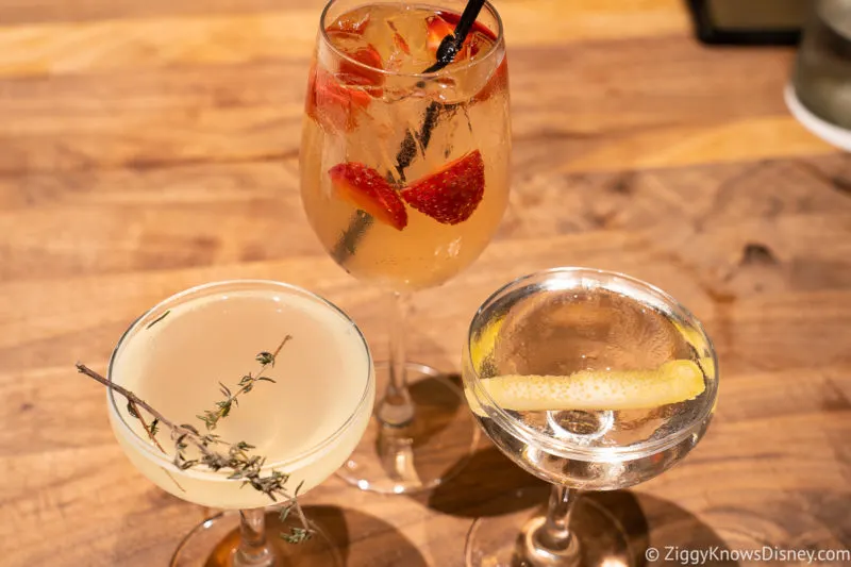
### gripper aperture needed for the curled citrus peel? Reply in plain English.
The estimated width of the curled citrus peel is 0.014m.

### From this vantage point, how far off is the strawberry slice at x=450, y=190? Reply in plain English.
In this image, the depth of the strawberry slice at x=450, y=190 is roughly 0.549m.

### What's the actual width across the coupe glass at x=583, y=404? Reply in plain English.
Side to side, the width of the coupe glass at x=583, y=404 is about 0.094m.

